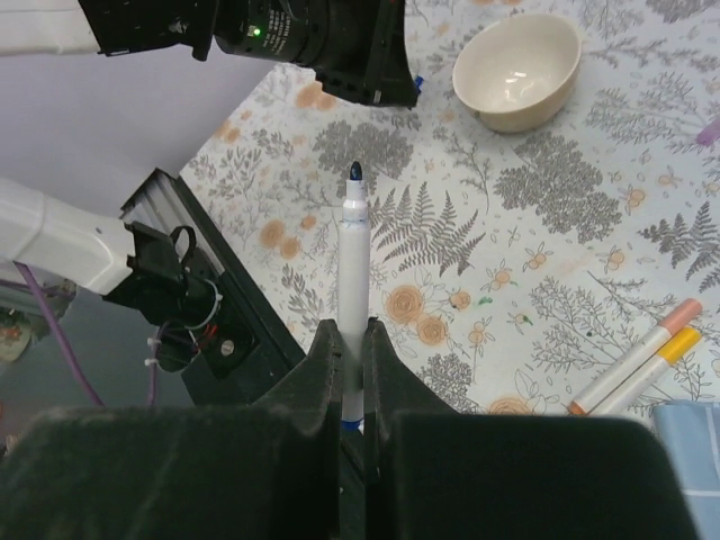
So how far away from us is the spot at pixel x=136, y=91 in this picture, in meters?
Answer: Looks like 0.649 meters.
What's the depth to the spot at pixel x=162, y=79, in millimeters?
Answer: 658 millimeters from the camera.
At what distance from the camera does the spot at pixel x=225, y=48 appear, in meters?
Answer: Close to 0.311 meters.
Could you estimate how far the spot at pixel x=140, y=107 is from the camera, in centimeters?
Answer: Looks like 66.6 centimeters.
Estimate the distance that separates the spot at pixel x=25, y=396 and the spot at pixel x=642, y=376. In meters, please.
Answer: That's roughly 0.844 meters.
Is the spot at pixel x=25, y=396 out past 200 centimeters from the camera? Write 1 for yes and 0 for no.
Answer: 0
